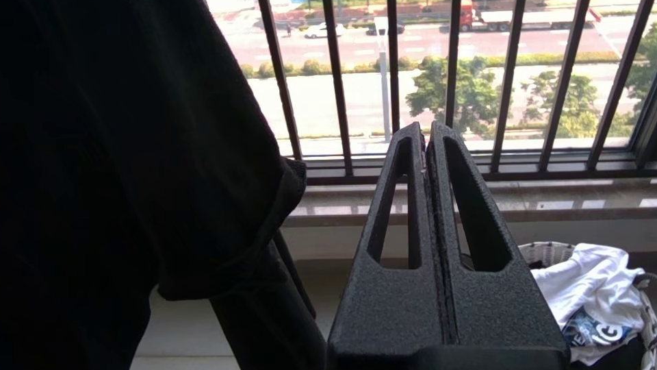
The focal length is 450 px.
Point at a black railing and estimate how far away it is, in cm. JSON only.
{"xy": [650, 157], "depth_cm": 120.6}
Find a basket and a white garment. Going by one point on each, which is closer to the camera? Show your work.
Basket: pixel (550, 253), depth ≈ 102.2 cm
White garment: pixel (590, 291), depth ≈ 91.5 cm
Compare the depths: 91.5 < 102.2
Closer to the camera: white garment
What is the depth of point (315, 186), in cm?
128.4
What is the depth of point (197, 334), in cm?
128.5
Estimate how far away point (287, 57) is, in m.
1.05
